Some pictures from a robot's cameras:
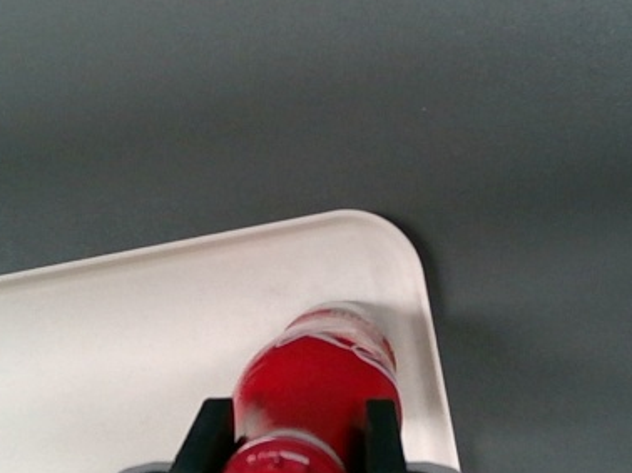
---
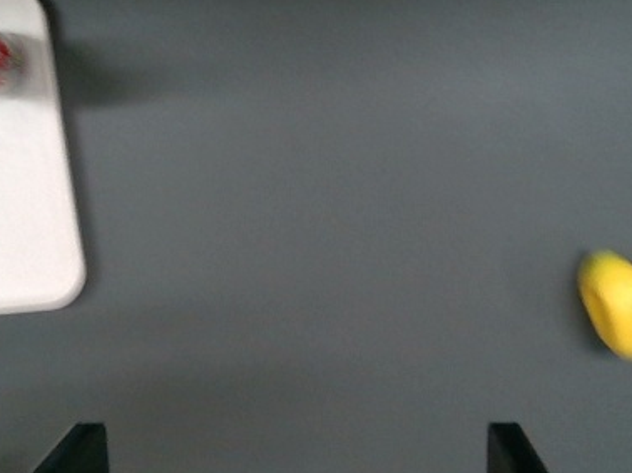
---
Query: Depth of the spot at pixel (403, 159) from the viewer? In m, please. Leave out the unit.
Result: 0.521
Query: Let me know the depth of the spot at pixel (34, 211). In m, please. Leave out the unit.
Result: 0.539
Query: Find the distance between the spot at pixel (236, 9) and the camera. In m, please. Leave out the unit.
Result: 0.508
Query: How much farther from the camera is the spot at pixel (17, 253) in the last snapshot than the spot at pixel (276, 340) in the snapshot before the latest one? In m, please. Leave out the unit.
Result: 0.352
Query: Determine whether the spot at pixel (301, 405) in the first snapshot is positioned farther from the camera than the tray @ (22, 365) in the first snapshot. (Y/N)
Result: N
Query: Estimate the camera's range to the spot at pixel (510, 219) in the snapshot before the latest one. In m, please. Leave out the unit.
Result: 0.294
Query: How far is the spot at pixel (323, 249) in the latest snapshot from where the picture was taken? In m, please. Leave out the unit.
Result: 0.534
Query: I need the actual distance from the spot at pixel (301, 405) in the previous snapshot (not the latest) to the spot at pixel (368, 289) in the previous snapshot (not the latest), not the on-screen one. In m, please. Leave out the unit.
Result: 0.149
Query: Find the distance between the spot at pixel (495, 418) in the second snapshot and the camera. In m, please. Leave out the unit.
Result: 0.551
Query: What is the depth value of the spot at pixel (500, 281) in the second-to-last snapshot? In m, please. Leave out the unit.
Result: 0.293
